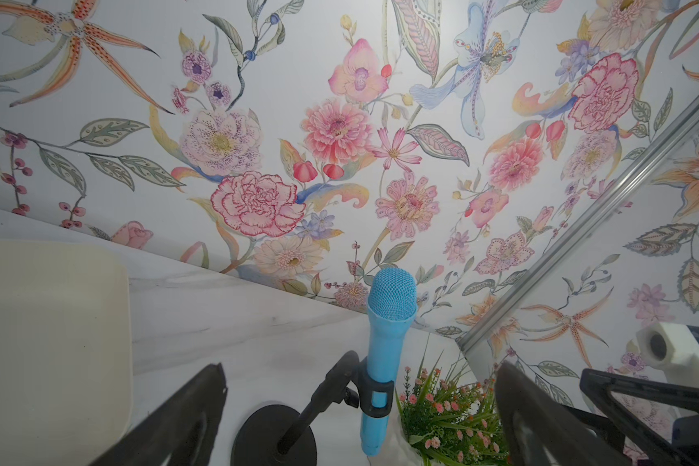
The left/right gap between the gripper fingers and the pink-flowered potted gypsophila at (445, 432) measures 0.11 metres right.
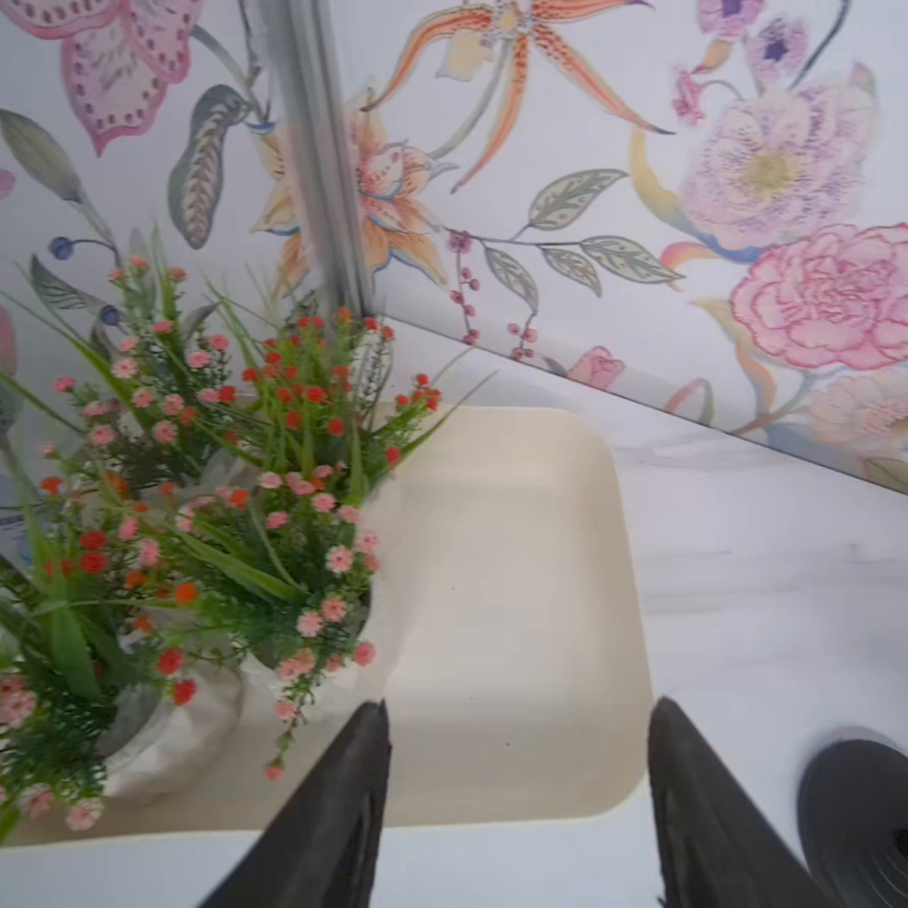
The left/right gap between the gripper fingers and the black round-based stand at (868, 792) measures 0.23 metres right.
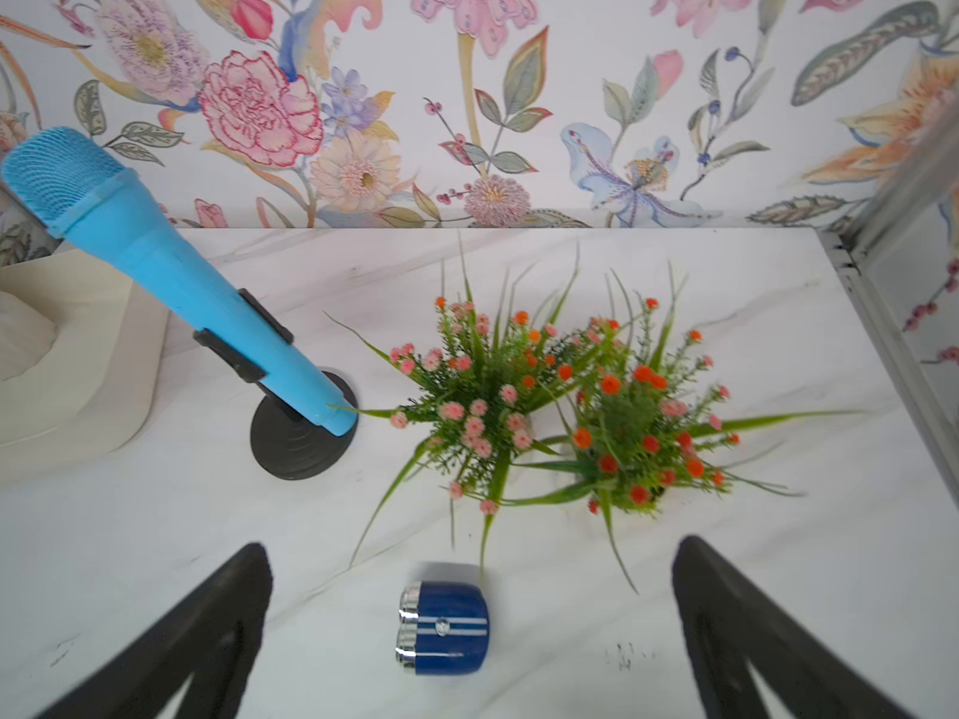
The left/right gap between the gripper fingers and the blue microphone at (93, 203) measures 0.18 metres left.
